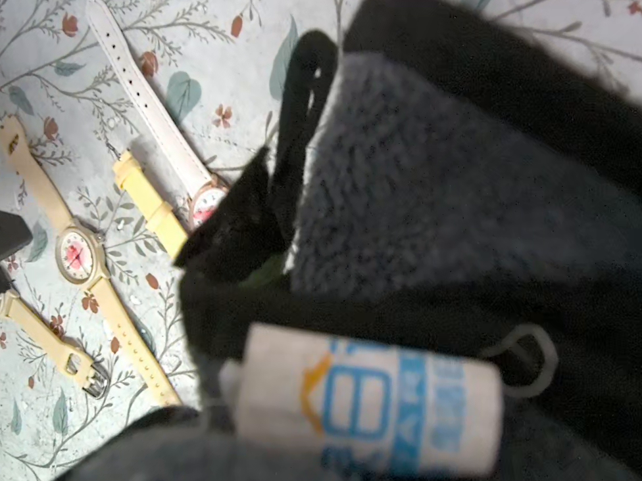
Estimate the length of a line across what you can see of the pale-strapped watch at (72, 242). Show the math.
Physical size ≈ 16.3 cm
Endpoints: (9, 117), (140, 374)
Size in pixels = √((140 - 9)² + (374 - 117)²) = 288 px
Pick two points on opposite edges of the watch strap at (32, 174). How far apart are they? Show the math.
Physical size ≈ 7.2 cm
Endpoints: (3, 121), (63, 229)
Size in pixels = √((63 - 3)² + (229 - 121)²) = 124 px
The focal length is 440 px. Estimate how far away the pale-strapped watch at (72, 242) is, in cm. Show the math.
Depth = focal length · physical size / size in pixels = 440 · 16.3 / 288 = 24.9 cm
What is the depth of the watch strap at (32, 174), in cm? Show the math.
Depth = focal length · physical size / size in pixels = 440 · 7.2 / 124 = 25.5 cm
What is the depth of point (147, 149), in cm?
23.2
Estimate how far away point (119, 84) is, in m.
0.232
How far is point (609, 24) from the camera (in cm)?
15.5
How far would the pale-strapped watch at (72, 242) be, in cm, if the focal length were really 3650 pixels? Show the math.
Depth = focal length · physical size / size in pixels = 3650 · 16.3 / 288 = 206.6 cm
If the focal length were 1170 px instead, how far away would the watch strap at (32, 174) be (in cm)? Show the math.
Depth = focal length · physical size / size in pixels = 1170 · 7.2 / 124 = 67.9 cm
